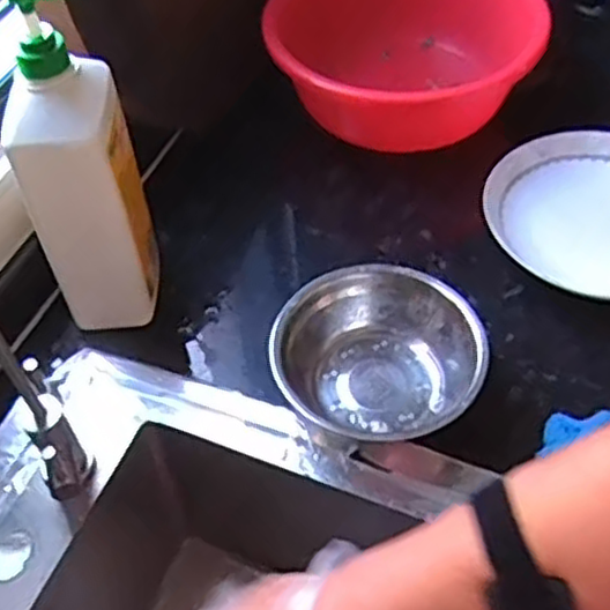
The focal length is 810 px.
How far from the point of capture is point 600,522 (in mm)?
327

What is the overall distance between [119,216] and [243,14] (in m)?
0.326

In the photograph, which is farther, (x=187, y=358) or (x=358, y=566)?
(x=187, y=358)

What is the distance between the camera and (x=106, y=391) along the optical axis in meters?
0.659

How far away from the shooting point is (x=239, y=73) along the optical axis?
0.793 metres

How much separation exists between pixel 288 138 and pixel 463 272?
0.739 feet

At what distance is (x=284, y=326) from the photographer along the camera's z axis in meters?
0.630

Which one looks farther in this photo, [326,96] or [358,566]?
[326,96]

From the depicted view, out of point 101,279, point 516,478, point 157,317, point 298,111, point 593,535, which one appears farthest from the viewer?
point 298,111

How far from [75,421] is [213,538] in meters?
0.195

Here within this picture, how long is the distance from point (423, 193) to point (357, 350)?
19.9 cm

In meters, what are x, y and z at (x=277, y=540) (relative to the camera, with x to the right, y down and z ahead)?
(-0.023, 0.200, 0.699)

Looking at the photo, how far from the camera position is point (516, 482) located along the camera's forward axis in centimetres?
36.7

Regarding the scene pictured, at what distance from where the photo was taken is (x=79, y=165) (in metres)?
0.538

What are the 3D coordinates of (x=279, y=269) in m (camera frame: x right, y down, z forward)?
(-0.024, -0.032, 0.737)

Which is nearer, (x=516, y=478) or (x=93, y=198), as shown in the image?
(x=516, y=478)

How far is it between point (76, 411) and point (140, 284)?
4.54 inches

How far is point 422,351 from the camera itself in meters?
0.658

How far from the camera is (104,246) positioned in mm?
592

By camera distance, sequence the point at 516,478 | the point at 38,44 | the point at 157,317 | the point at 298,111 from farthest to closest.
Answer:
the point at 298,111 > the point at 157,317 > the point at 38,44 > the point at 516,478

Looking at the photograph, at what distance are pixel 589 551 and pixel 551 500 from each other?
0.93 inches

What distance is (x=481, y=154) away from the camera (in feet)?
2.771

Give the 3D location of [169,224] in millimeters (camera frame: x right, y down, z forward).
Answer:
(-128, -76, 753)
